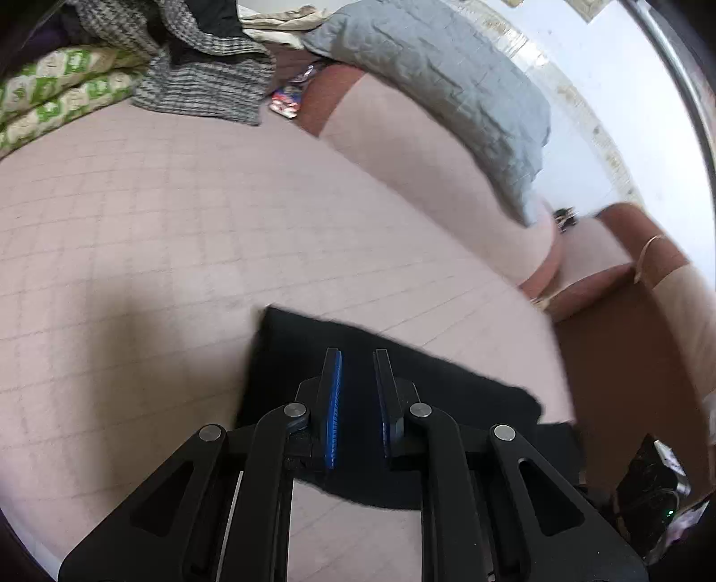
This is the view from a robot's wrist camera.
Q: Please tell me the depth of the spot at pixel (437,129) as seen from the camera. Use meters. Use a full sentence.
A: In camera coordinates, the spot at pixel (437,129) has a depth of 0.493 m.
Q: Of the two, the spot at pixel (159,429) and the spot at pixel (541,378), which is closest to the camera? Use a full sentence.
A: In the depth comparison of the spot at pixel (159,429) and the spot at pixel (541,378), the closer one is the spot at pixel (159,429).
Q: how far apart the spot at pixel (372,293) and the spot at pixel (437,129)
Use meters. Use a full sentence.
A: The real-world distance between the spot at pixel (372,293) and the spot at pixel (437,129) is approximately 0.421 m.
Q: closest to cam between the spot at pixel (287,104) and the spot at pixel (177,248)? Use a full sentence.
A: Depth-wise, of the spot at pixel (287,104) and the spot at pixel (177,248), the nearer is the spot at pixel (177,248).
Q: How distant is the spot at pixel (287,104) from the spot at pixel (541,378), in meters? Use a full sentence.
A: The distance separating the spot at pixel (541,378) and the spot at pixel (287,104) is roughly 0.773 m.
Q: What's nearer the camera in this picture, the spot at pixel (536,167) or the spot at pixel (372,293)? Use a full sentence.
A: Looking at the spot at pixel (536,167) and the spot at pixel (372,293), the camera sits closer to the spot at pixel (372,293).
